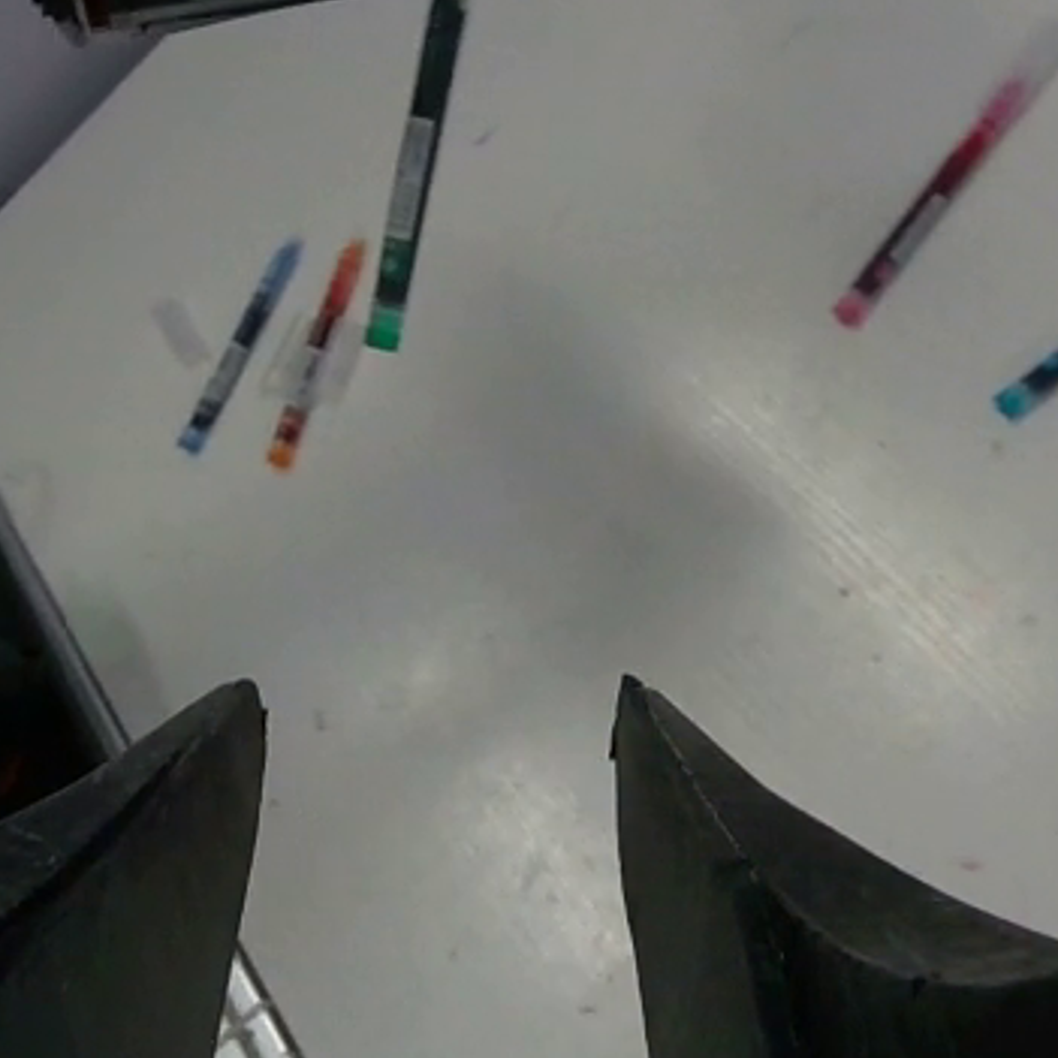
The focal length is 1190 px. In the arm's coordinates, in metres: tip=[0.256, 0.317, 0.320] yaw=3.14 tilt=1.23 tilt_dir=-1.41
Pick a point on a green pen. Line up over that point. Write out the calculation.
Green pen: pixel (447, 4)
Where the gripper would land: (835, 868)
Error right in the picture ≈ -0.032 m
Error up in the picture ≈ 0.184 m
Picture right, in the arm's axes = (cos(yaw), sin(yaw)) = (cos(3.14), sin(3.14)) = (-1.000, 0.002)
Picture up, in the arm's axes = (-sin(yaw), cos(yaw)) = (-0.002, -1.000)
Move = error right * picture right + error up * picture up = -0.032 * (-1.000, 0.002) + 0.184 * (-0.002, -1.000) = (0.032, -0.184) m
New position = tip + move = (0.256, 0.317) + (0.032, -0.184) = (0.288, 0.133) m
Length of the move = sqrt(0.032^2 + (-0.184)^2) = 0.187 m
Lined up already (within 0.02 m)? 0.187 >= 0.02, so no
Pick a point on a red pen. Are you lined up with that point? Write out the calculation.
Red pen: pixel (1050, 40)
Where the gripper would land: (835, 868)
Error right in the picture ≈ 0.114 m
Error up in the picture ≈ 0.310 m
Picture right, in the arm's axes = (cos(yaw), sin(yaw)) = (cos(3.14), sin(3.14)) = (-1.000, 0.002)
Picture up, in the arm's axes = (-sin(yaw), cos(yaw)) = (-0.002, -1.000)
Move = error right * picture right + error up * picture up = 0.114 * (-1.000, 0.002) + 0.310 * (-0.002, -1.000) = (-0.115, -0.310) m
New position = tip + move = (0.256, 0.317) + (-0.115, -0.310) = (0.141, 0.007) m
Length of the move = sqrt((-0.115)^2 + (-0.310)^2) = 0.331 m
Lined up (within 0.02 m)? 0.331 >= 0.02, so no
